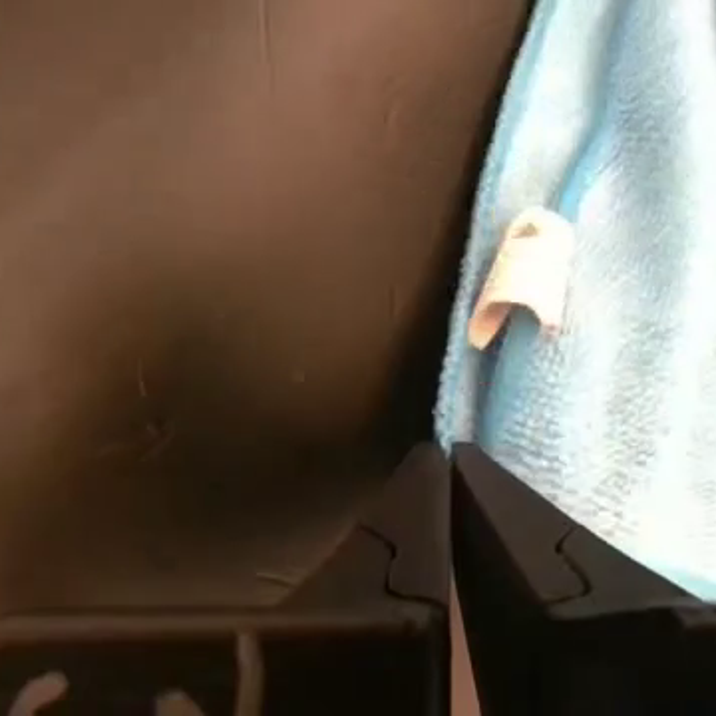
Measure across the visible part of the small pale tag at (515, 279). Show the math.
Actual span ≈ 1.6 cm
Opposite edges: (489, 271), (565, 296)
Span in the image = sqrt((565 - 489)^2 + (296 - 271)^2) = 80 px
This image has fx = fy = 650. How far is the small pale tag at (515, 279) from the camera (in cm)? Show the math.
Distance from the camera = focal length * actual span / span in the image = 650 * 1.6 / 80 = 13.0 cm
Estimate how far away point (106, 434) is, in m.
0.10
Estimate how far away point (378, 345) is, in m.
0.12
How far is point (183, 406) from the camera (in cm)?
10.8
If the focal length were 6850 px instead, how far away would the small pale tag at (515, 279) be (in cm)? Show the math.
Distance from the camera = focal length * actual span / span in the image = 6850 * 1.6 / 80 = 137.0 cm
